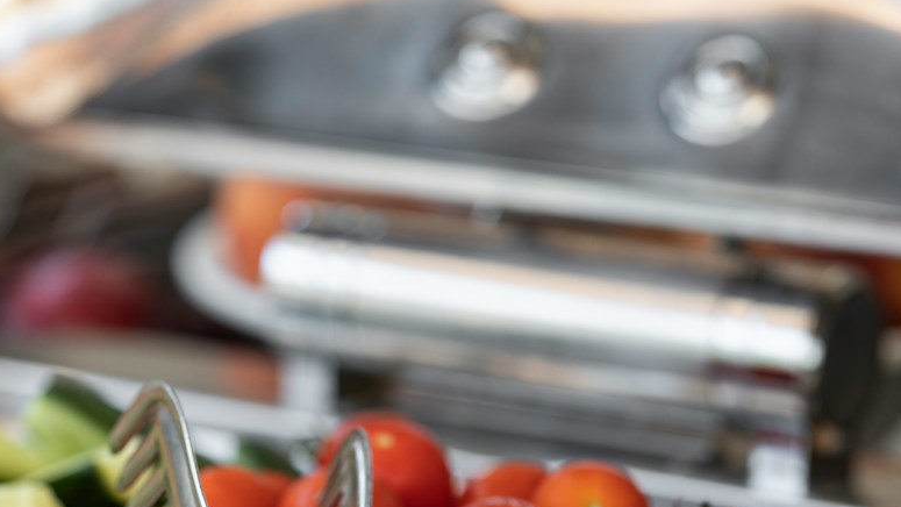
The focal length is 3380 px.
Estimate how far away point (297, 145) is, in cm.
100.8
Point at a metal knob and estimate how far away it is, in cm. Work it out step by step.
Location: (721, 91)
Endpoints: (672, 130), (767, 52)
Apparent size = √((767 − 672)² + (130 − 52)²) = 123 px
Actual size ≈ 3.4 cm
Depth = focal length × actual size / apparent size = 3380 × 3.4 / 123 = 93.4 cm
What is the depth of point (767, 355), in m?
0.938
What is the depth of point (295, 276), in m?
1.012
